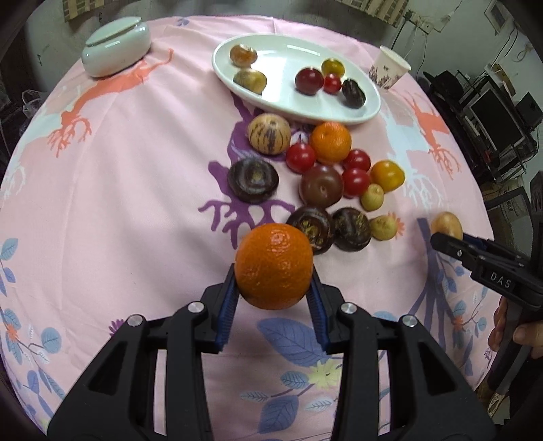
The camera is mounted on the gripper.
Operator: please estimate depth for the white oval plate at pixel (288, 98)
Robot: 9 inches
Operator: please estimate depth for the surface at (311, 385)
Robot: 5 inches
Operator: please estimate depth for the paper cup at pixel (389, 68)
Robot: 10 inches
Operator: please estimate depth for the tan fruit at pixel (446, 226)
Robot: 6 inches
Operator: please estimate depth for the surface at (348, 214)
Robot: 7 inches
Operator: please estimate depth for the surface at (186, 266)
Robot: 6 inches
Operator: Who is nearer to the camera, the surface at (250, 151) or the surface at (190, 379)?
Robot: the surface at (190, 379)
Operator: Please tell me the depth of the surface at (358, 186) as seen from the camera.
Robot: 8 inches
